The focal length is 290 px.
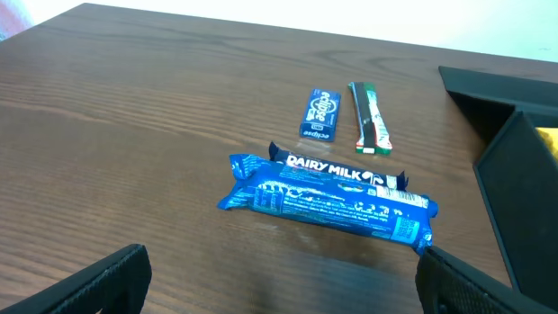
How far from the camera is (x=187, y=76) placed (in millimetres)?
440

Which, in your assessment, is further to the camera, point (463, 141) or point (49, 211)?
point (463, 141)

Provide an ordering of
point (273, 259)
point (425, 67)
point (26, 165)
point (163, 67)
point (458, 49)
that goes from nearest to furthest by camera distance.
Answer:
point (273, 259) → point (26, 165) → point (163, 67) → point (425, 67) → point (458, 49)

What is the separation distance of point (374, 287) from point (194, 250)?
0.485ft

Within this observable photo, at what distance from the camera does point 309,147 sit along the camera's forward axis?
33.9 centimetres

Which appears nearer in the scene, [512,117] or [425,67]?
[512,117]

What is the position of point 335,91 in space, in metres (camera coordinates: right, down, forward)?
(0.082, -0.096, 0.427)

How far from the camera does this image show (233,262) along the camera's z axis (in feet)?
0.78

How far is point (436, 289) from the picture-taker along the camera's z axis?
0.08 m

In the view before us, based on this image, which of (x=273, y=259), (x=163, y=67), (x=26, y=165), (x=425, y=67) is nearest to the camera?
(x=273, y=259)

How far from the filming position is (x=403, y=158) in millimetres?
331

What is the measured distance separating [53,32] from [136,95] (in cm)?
28.6

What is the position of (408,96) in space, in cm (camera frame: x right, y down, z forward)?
(18.9, -8.8, 42.5)

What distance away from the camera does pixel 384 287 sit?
226mm

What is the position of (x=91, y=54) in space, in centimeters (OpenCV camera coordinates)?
(-30.7, -16.8, 47.7)

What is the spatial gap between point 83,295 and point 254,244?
0.622 feet

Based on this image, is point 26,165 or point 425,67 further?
point 425,67

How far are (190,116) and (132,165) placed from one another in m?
0.10

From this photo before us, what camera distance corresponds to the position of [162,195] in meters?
0.28

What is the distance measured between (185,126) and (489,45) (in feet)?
1.87

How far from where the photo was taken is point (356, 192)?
0.786 ft

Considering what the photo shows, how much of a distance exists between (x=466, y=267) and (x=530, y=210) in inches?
8.38

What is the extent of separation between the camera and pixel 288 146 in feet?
1.11
